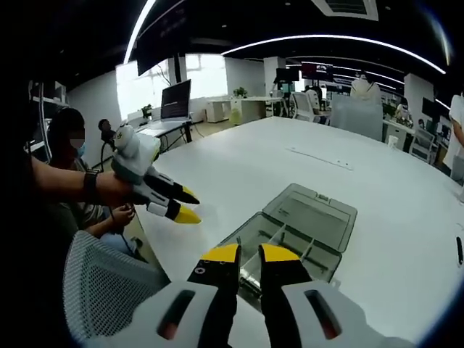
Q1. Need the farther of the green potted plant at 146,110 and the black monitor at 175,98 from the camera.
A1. The green potted plant.

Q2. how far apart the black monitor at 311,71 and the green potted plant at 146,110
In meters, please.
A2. About 3.087 m.

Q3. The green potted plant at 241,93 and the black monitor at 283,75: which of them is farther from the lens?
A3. The green potted plant.

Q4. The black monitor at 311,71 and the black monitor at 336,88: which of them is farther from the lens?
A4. The black monitor at 336,88.

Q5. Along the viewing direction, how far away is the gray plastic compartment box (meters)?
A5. About 0.259 m.

